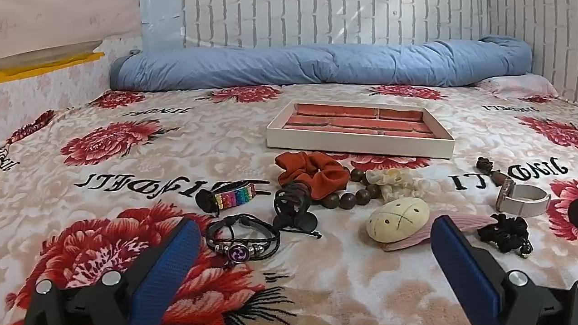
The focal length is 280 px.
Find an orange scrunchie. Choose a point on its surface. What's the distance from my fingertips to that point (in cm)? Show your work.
Where the fingertips would meet: at (313, 214), depth ≈ 13.1 cm
Orange scrunchie: at (320, 177), depth ≈ 32.6 cm
Ahead = object depth - fingertip depth = 32.6 - 13.1 = 19.5 cm
Right of the fingertips ≈ 0.7 cm
Down from the fingertips ≈ 0.7 cm
Straight-line distance = √(ahead² + right² + down²) = √(19.5² + 0.7² + 0.7²) = 19.5 cm
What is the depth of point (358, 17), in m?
1.424
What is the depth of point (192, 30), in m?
1.390
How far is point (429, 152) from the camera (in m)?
0.457
